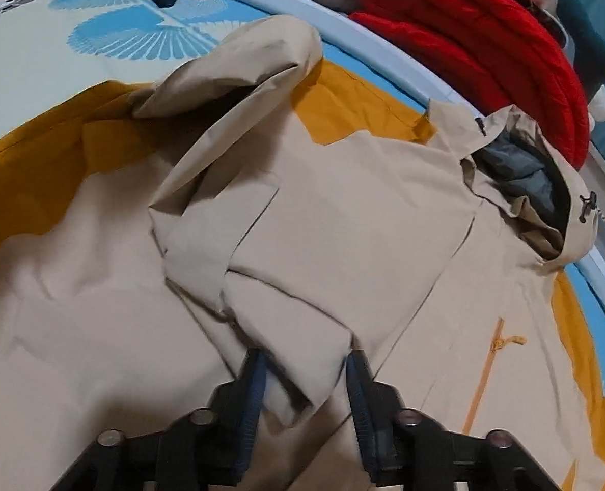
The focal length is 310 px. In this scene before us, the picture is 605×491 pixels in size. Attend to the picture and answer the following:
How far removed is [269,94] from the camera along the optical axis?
135 millimetres

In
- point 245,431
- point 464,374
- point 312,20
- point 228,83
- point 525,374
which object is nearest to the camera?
point 245,431

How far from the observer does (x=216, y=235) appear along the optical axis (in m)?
0.150

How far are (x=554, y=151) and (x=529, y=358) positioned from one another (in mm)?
309

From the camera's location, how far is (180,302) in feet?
0.457

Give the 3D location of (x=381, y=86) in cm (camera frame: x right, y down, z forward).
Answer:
(11.3, -23.3, 40.4)

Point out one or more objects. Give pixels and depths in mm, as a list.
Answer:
- folded sleeve (292,334): 130 mm

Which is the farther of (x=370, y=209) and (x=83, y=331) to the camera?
(x=370, y=209)

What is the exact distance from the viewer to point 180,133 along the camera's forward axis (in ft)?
0.637

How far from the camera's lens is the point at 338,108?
28.1cm

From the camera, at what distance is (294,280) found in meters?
0.144

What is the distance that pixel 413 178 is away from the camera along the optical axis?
0.257m

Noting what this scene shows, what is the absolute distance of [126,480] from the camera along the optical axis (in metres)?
0.050

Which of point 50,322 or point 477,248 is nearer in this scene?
point 50,322

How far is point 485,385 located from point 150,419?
20.3cm

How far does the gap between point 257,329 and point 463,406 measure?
0.137m

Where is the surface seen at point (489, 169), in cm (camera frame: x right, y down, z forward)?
(22.1, -9.5, 31.9)

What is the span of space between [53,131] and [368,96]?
30.9 centimetres
